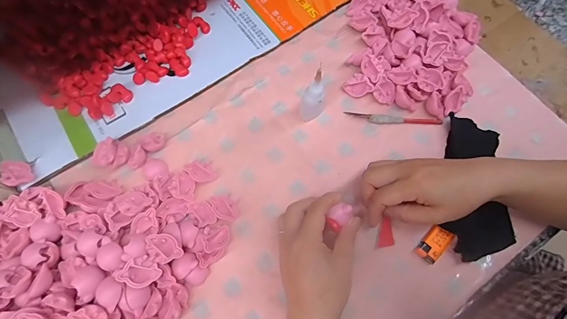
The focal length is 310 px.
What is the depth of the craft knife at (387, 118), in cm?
39.9
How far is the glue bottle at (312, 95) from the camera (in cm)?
35.9
